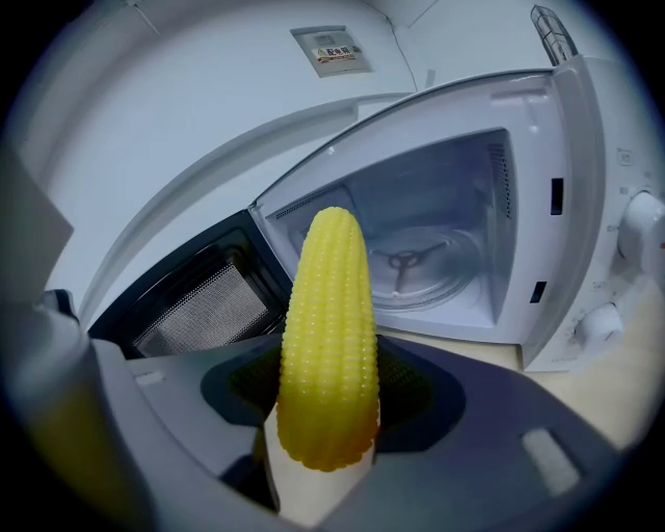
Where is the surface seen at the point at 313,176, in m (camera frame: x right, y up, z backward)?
(-0.020, 0.083, -0.139)

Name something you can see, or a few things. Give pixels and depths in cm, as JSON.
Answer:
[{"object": "turntable hub", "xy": [417, 258], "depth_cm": 27.0}, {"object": "yellow corn cob", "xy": [327, 349], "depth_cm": 6.5}, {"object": "open white microwave", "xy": [446, 249], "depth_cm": 25.1}]

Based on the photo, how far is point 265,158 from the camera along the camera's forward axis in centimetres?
84.2

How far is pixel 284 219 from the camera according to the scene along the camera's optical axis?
256 millimetres

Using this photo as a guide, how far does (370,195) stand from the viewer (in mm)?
383

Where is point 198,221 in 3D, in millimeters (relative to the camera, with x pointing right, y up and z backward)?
(-906, 267, -840)

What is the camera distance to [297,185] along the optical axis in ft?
0.51

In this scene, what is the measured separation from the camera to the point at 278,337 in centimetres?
7.7

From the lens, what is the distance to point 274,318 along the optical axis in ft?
0.88

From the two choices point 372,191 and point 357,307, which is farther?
point 372,191

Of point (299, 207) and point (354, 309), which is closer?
point (354, 309)

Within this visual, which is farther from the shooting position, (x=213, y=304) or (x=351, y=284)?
(x=213, y=304)

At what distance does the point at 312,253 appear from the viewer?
92mm

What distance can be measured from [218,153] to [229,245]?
93.9 cm

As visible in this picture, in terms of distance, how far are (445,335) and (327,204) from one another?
33.4cm

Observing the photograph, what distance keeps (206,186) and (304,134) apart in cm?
72.6

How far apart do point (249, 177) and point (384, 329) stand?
1088 millimetres

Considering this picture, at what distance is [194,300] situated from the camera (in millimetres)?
186
